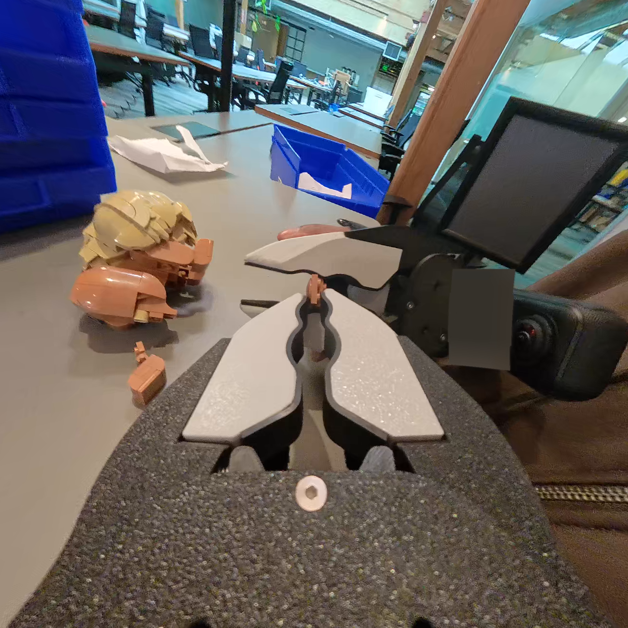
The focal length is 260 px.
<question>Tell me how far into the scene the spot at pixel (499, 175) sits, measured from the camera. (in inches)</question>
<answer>24.3 inches.</answer>
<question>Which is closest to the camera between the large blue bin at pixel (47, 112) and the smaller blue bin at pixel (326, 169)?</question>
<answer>Should be the large blue bin.</answer>
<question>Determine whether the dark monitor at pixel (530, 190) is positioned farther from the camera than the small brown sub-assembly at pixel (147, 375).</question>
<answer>Yes.</answer>
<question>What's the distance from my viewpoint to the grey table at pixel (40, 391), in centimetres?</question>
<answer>I'd estimate 15.0 centimetres.</answer>
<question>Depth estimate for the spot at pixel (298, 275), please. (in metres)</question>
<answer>Depth: 0.308 metres.</answer>
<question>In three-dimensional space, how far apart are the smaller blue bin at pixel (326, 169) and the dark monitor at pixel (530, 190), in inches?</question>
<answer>Around 20.1 inches, point to point.</answer>
